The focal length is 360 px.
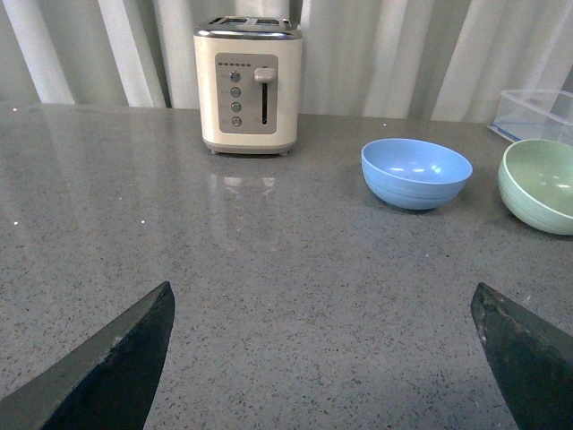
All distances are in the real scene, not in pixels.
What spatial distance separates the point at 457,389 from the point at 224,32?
47.0 cm

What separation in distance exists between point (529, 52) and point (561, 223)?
0.526 metres

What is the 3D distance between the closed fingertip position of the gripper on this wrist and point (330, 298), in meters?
0.220

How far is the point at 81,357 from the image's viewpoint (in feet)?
0.226

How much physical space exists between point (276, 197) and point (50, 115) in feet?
1.909

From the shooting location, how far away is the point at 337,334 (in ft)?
0.921

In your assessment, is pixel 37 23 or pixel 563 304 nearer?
pixel 563 304

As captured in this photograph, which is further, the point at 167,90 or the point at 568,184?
the point at 167,90

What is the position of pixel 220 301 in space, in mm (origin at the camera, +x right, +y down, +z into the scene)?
(-56, 70, 307)

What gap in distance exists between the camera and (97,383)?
0.066 metres

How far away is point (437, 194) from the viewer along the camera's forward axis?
0.405 meters

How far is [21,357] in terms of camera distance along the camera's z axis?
0.832ft

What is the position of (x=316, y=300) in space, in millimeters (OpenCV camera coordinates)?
(26, 70, 311)

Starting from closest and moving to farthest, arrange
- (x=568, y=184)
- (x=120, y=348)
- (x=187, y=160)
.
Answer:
(x=120, y=348), (x=568, y=184), (x=187, y=160)

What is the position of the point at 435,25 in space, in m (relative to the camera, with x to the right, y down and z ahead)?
(0.294, -0.384, 0.698)

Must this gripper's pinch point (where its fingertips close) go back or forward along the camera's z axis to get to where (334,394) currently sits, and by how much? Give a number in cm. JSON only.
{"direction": "forward", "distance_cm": 13.6}

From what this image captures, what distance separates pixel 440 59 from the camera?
0.736 m

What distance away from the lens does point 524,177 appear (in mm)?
488

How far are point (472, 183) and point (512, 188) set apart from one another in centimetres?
11.8

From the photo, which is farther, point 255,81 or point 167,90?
point 167,90

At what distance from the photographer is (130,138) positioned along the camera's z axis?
25.12 inches

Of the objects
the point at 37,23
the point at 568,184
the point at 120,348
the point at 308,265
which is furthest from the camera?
the point at 37,23

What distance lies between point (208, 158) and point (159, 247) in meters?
0.242

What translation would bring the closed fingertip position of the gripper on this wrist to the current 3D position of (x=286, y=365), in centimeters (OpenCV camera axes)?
(-0.9, 8.2, 15.4)

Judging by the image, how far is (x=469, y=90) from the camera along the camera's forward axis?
75.1 cm

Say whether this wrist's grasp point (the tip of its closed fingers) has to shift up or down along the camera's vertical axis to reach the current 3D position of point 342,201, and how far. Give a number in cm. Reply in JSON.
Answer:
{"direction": "up", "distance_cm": 4.6}

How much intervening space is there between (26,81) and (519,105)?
40.24 inches
